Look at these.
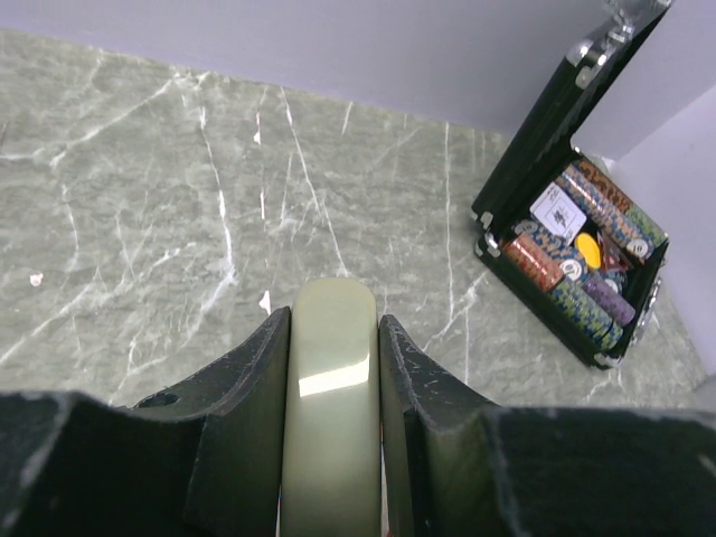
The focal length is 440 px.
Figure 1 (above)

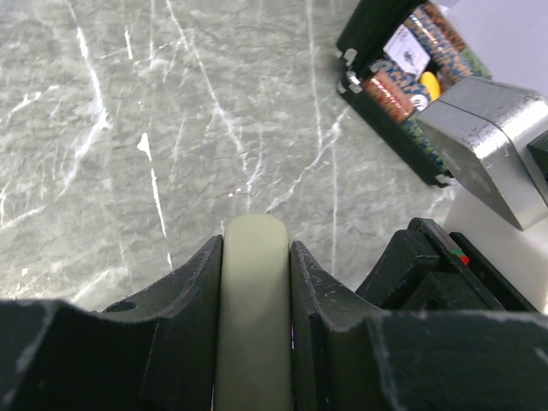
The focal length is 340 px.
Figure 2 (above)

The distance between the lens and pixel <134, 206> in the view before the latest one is 39.0 cm.
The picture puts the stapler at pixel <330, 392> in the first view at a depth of 12.3 cm.
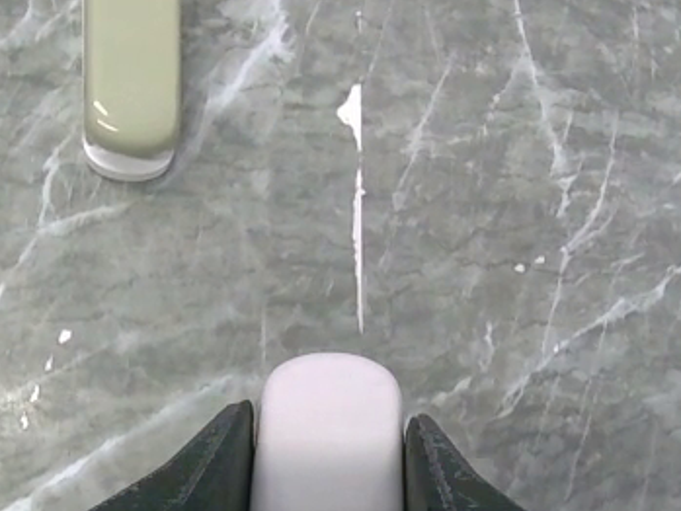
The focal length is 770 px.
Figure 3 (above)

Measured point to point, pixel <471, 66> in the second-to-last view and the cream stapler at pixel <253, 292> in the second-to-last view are 60.1 cm apart.
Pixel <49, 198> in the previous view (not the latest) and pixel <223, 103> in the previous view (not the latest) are 18.6 cm apart.
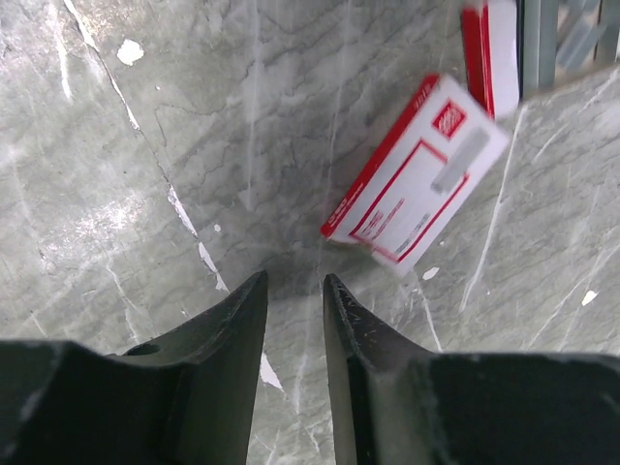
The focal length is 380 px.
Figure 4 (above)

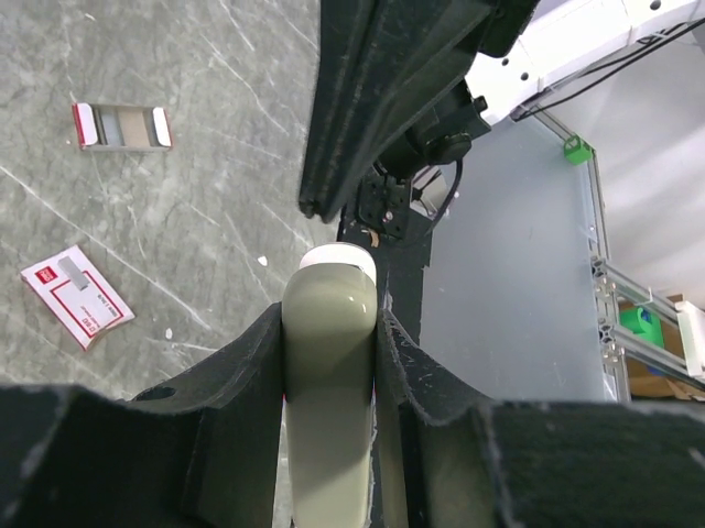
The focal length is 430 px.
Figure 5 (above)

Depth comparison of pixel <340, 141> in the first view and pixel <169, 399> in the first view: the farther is pixel <340, 141> in the first view.
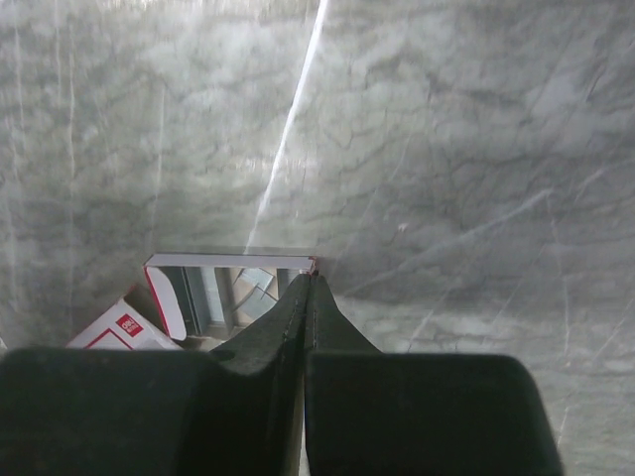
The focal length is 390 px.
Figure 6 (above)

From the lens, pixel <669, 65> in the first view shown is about 59.8 cm away.
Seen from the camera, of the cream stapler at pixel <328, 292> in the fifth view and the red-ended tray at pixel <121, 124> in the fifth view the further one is the red-ended tray.
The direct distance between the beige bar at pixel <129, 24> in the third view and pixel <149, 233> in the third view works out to 6.7 cm.
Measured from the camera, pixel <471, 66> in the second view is 54.8 cm away.
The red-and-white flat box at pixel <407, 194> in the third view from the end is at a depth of 13.7 cm.
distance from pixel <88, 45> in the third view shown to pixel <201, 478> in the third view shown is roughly 17.1 cm
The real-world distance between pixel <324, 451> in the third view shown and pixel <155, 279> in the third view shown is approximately 14.3 cm.
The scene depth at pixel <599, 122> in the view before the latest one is 88.3 cm.
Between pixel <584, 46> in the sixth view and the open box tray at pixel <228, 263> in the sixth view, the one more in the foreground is pixel <584, 46> in the sixth view.
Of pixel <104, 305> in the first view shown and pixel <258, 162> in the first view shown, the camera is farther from pixel <258, 162> in the first view shown.
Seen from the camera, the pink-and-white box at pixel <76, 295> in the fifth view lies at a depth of 30.1 cm.
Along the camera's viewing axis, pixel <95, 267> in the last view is 17.0 cm out.
